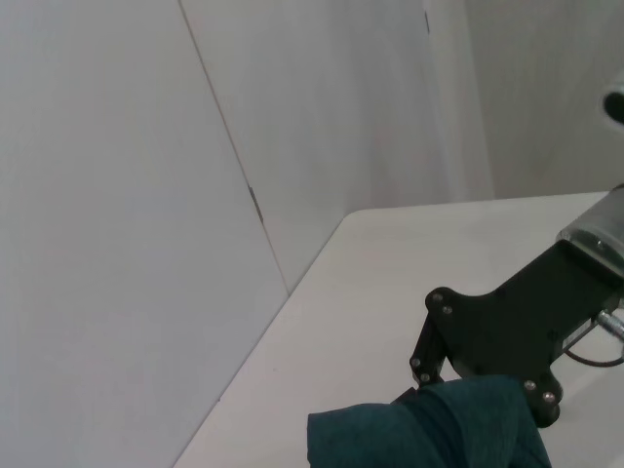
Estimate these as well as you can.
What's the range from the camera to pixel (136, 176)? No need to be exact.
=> 0.49 m
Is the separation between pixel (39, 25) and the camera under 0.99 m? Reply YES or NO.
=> YES
